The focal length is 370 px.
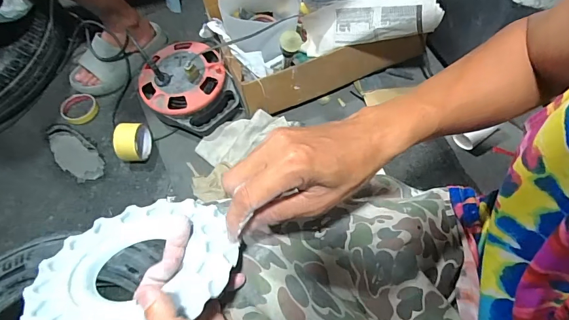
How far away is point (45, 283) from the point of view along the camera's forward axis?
0.991 ft

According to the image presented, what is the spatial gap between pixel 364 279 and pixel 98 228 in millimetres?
261

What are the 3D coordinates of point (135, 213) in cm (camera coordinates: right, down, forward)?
(-14.9, 5.4, 37.2)

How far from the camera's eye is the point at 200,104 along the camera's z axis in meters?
0.856

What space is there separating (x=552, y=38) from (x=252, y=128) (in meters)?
0.596

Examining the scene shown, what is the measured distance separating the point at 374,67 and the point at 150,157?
1.924ft

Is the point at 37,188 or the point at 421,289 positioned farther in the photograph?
the point at 37,188

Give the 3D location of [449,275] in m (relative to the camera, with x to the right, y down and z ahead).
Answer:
(0.173, 0.122, 0.385)

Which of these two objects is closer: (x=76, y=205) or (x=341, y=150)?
(x=341, y=150)

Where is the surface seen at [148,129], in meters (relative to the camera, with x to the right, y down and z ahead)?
(-0.325, -0.073, 0.897)

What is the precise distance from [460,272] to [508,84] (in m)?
0.197

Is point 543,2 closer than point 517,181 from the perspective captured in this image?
No

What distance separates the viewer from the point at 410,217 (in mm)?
384

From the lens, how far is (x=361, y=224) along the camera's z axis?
0.373 m

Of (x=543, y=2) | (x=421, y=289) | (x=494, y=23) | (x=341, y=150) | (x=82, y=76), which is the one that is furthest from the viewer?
(x=82, y=76)

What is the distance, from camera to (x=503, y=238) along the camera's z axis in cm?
32.6

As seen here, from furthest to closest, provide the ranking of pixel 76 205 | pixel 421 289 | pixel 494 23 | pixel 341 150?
pixel 76 205 → pixel 494 23 → pixel 421 289 → pixel 341 150

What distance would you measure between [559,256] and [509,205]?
6.0 centimetres

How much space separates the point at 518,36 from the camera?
1.178 ft

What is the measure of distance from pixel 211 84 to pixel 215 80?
0.051 feet

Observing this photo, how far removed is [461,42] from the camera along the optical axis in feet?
2.598

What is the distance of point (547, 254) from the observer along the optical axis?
0.876 ft

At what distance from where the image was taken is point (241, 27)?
80.3cm
